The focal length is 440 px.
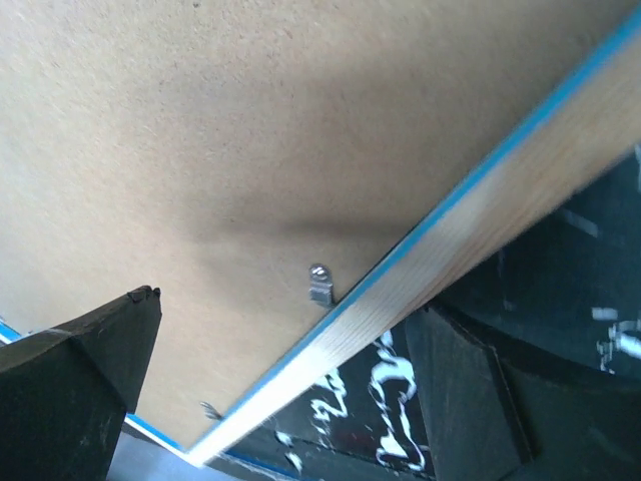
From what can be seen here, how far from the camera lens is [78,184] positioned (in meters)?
0.18

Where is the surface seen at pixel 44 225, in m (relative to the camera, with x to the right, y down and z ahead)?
(-0.142, -0.008, 0.216)

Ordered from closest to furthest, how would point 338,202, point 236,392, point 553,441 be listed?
1. point 553,441
2. point 338,202
3. point 236,392

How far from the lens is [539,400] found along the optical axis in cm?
6.7

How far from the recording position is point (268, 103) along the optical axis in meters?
0.12

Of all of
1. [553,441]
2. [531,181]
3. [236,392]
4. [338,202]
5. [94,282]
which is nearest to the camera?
[553,441]

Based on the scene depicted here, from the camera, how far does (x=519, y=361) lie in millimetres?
82

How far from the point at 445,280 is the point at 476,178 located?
0.112ft

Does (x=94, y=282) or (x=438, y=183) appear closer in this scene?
(x=438, y=183)

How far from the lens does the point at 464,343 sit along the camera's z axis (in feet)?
0.32

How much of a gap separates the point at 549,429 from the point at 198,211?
132 millimetres

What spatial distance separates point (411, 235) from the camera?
0.13 m

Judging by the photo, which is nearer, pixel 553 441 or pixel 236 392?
pixel 553 441

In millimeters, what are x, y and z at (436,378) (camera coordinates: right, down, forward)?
(30, 36, 115)

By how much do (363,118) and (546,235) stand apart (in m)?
0.06

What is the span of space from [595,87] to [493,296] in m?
0.07

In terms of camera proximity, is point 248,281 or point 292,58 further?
point 248,281

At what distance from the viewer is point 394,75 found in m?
0.10

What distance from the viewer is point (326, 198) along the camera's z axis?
13.5cm

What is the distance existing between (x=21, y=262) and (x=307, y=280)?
0.668 ft

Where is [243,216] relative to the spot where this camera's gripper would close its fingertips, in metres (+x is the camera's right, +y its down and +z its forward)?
(-0.013, -0.028, 0.006)

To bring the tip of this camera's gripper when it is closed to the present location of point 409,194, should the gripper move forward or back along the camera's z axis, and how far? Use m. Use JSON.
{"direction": "back", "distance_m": 0.025}

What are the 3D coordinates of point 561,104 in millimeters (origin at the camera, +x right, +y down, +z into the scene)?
(51, -29, 93)

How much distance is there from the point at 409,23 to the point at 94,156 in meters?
0.13

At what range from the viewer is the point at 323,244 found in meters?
0.15

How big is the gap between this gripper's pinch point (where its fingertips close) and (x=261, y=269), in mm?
24

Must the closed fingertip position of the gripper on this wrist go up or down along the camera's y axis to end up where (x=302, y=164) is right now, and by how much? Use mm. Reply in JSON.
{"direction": "up", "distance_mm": 42}
